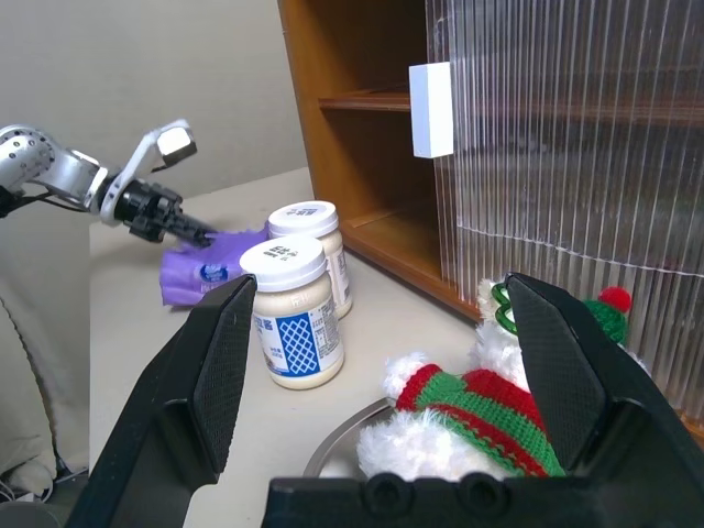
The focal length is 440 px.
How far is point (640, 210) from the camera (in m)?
0.20
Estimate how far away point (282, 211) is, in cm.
36.6
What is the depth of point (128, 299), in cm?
45.7
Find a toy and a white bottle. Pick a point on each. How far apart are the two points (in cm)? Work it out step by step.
Toy: at (458, 426), depth ≈ 17.0 cm
White bottle: at (294, 321), depth ≈ 28.1 cm
Difference in the image plane ≈ 8.2 cm
Depth difference = 28.1 − 17.0 = 11.1 cm
Straight-line distance = √(difference in the image plane² + depth difference²) = √(8.2² + 11.1²) = 13.8 cm
